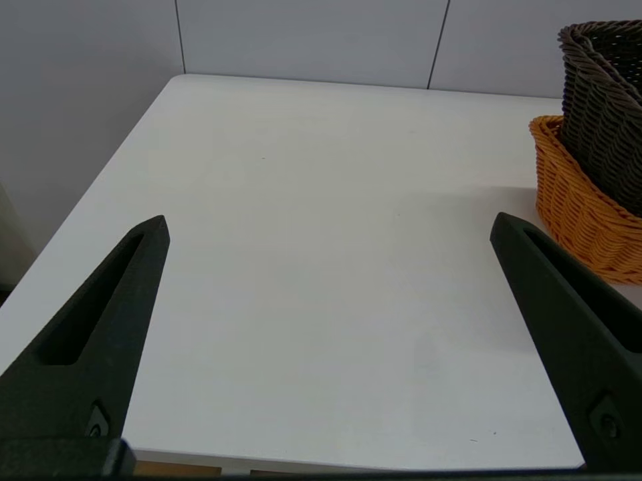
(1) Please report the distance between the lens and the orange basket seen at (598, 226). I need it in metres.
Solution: 0.346 m
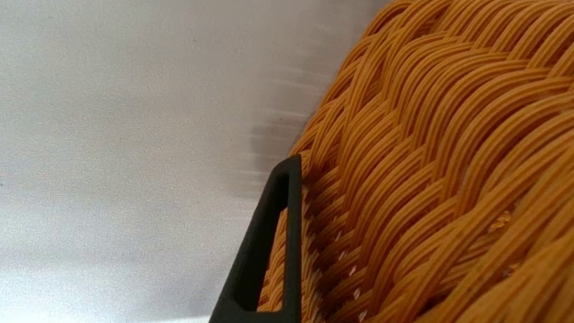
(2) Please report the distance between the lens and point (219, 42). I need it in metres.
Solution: 0.141 m
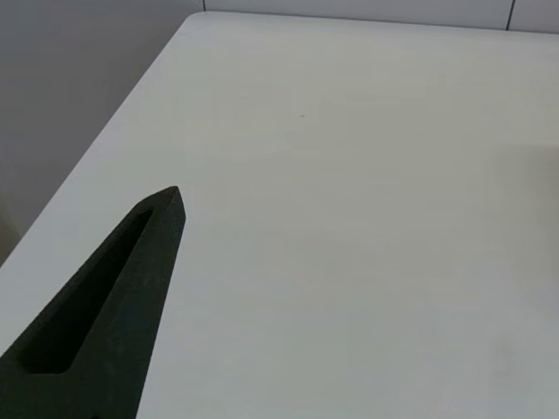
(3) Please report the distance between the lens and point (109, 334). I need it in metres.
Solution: 0.082 m
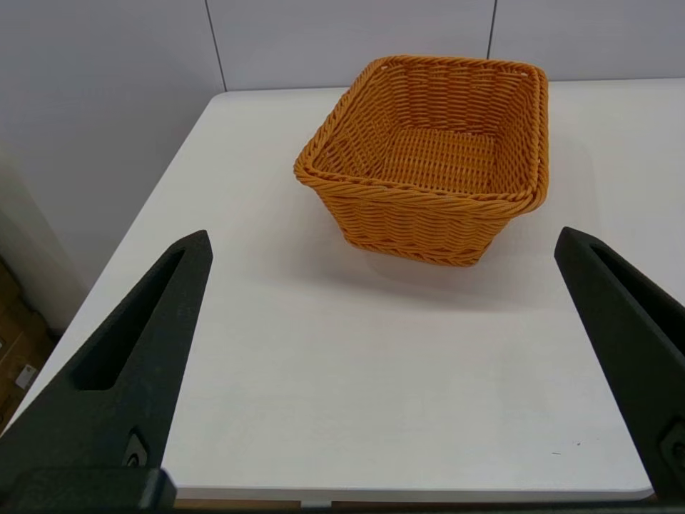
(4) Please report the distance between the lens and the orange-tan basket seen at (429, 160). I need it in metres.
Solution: 0.519 m
